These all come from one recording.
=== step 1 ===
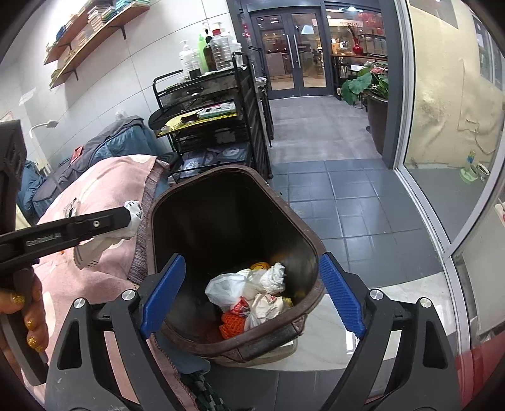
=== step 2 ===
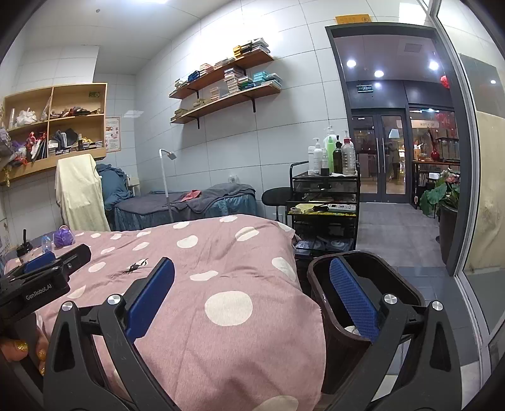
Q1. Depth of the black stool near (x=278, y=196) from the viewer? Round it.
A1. 134 cm

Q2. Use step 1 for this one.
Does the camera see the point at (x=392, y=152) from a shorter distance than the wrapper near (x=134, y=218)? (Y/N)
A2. N

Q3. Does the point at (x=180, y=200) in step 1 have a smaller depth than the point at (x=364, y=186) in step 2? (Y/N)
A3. Y

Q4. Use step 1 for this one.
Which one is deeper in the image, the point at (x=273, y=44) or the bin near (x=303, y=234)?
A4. the point at (x=273, y=44)

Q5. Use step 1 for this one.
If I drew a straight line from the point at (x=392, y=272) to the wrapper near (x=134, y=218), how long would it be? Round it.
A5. 99 cm

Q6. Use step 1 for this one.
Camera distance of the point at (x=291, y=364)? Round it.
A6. 53 cm

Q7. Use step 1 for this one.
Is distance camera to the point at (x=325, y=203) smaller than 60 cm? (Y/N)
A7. N

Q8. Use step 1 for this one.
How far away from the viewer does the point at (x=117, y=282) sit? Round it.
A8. 18 cm

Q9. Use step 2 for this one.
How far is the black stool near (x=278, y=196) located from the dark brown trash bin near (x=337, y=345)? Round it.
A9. 114 cm

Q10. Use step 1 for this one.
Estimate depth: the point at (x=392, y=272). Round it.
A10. 70 cm

